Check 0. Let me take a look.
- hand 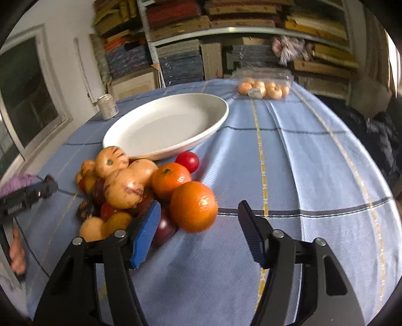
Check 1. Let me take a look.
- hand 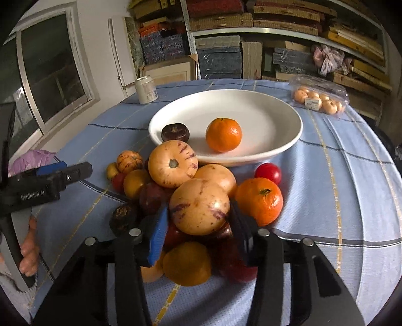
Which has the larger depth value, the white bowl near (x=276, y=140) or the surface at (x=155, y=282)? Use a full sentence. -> In terms of distance to the camera, between the white bowl near (x=276, y=140) and the surface at (x=155, y=282) the larger belongs to the white bowl near (x=276, y=140).
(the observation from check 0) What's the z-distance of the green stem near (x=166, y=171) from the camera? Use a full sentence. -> The estimated depth of the green stem near (x=166, y=171) from the camera is 16.3 cm.
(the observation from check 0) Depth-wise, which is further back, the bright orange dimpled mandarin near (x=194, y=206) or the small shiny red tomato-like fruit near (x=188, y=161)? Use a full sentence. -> Ranking the bright orange dimpled mandarin near (x=194, y=206) and the small shiny red tomato-like fruit near (x=188, y=161) by depth, the farther comes out as the small shiny red tomato-like fruit.
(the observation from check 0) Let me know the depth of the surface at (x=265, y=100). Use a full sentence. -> The estimated depth of the surface at (x=265, y=100) from the camera is 35.6 cm.
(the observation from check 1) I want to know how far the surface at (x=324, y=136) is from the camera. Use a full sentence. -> The surface at (x=324, y=136) sits 21.5 cm from the camera.
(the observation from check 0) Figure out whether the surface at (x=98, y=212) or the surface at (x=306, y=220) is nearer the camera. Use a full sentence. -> Between the surface at (x=306, y=220) and the surface at (x=98, y=212), the one closer to the camera is the surface at (x=306, y=220).
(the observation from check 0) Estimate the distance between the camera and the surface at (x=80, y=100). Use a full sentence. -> The depth of the surface at (x=80, y=100) is 108.7 cm.
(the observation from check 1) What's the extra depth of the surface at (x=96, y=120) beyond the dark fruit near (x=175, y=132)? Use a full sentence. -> The range offset of the surface at (x=96, y=120) beyond the dark fruit near (x=175, y=132) is 20.9 cm.
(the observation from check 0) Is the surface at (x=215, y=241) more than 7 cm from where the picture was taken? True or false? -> true
